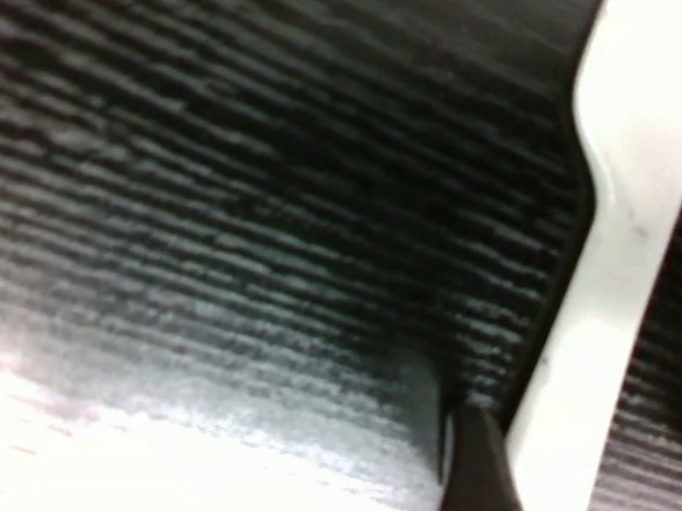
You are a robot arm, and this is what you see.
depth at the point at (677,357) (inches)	4.9
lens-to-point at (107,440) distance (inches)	4.4
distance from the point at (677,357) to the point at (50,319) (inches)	4.1
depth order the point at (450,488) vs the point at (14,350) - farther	point at (14,350)
